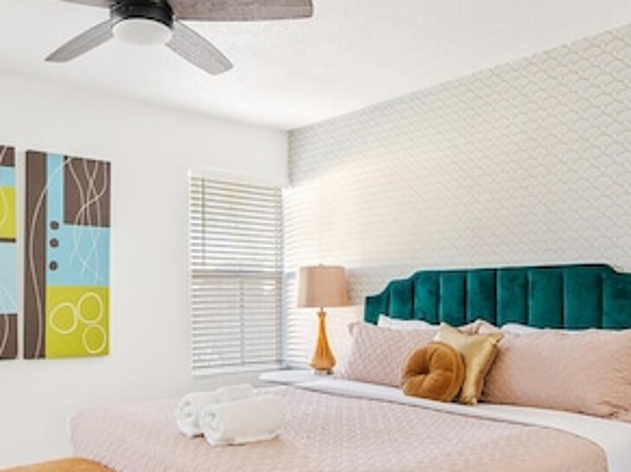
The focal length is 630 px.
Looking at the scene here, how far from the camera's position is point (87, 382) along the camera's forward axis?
158 inches

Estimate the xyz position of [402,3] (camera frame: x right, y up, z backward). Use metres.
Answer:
(0.40, 1.08, -3.12)

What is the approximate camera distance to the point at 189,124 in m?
4.74

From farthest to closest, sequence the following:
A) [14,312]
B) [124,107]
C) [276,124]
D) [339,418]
1. [276,124]
2. [124,107]
3. [14,312]
4. [339,418]

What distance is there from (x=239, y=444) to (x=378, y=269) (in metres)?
2.56

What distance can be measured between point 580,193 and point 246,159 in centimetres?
255

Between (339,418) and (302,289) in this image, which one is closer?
(339,418)

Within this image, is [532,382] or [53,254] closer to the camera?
[532,382]

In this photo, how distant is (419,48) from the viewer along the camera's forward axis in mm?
3682

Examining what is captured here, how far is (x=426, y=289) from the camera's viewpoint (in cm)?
414

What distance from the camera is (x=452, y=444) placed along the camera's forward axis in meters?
2.20

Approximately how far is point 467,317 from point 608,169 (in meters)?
1.12

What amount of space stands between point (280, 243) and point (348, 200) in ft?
2.64

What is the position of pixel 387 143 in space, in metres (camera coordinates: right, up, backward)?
(0.50, 0.64, -4.62)

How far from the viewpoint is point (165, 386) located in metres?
4.38

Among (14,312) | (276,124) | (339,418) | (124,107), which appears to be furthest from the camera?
(276,124)

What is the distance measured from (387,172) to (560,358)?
2.05 meters

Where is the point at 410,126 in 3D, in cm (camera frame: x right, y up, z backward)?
(64, 73, -447)

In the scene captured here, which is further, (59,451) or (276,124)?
(276,124)

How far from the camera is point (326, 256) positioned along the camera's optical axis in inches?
197

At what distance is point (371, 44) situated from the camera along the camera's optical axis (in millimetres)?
3601

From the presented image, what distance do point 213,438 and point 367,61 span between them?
2.50m

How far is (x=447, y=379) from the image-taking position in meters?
3.02
